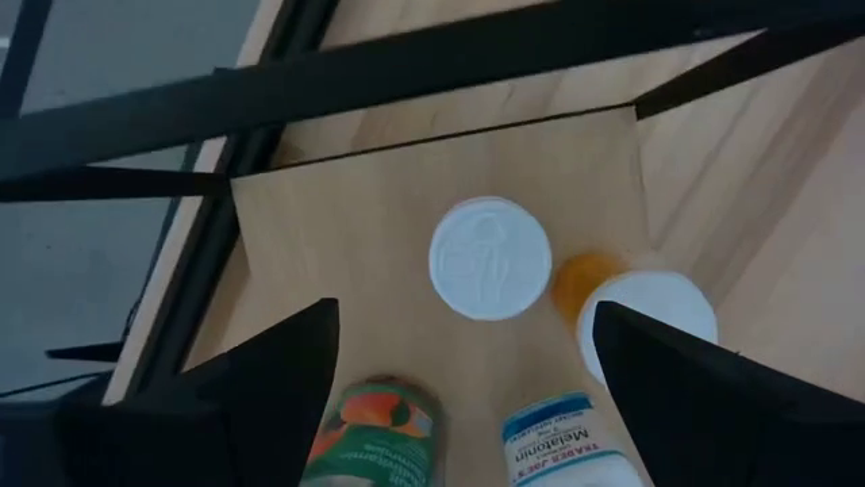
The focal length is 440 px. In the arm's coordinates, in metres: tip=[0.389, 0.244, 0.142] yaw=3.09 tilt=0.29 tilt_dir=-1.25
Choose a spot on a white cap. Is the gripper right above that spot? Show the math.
White cap: pixel (489, 257)
Spot straight below the gripper: (478, 300)
Error right in the image: about 0.003 m
Error up in the image: about 0.014 m
Image right, in the arm's axes = (cos(yaw), sin(yaw)) = (cos(3.09), sin(3.09)) = (-0.999, 0.052)
Image up, in the arm's axes = (-sin(yaw), cos(yaw)) = (-0.052, -0.999)
Move = error right * image right + error up * image up = 0.003 * (-0.999, 0.052) + 0.014 * (-0.052, -0.999) = (-0.004, -0.014) m
New position = tip + move = (0.389, 0.244) + (-0.004, -0.014) = (0.385, 0.230) m
Length of the move = sqrt((-0.004)^2 + (-0.014)^2) = 0.015 m
Lined up (within 0.02 m)? 0.015 < 0.02, so yes
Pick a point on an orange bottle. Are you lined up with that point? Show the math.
Orange bottle: pixel (583, 282)
Spot straight below the gripper: (478, 300)
Error right in the image: about 0.041 m
Error up in the image: about 0.000 m
Image right, in the arm's axes = (cos(yaw), sin(yaw)) = (cos(3.09), sin(3.09)) = (-0.999, 0.052)
Image up, in the arm's axes = (-sin(yaw), cos(yaw)) = (-0.052, -0.999)
Move = error right * image right + error up * image up = 0.041 * (-0.999, 0.052) + 0.000 * (-0.052, -0.999) = (-0.041, 0.002) m
New position = tip + move = (0.389, 0.244) + (-0.041, 0.002) = (0.348, 0.246) m
Length of the move = sqrt((-0.041)^2 + 0.002^2) = 0.041 m
Lined up (within 0.02 m)? 0.041 >= 0.02, so no
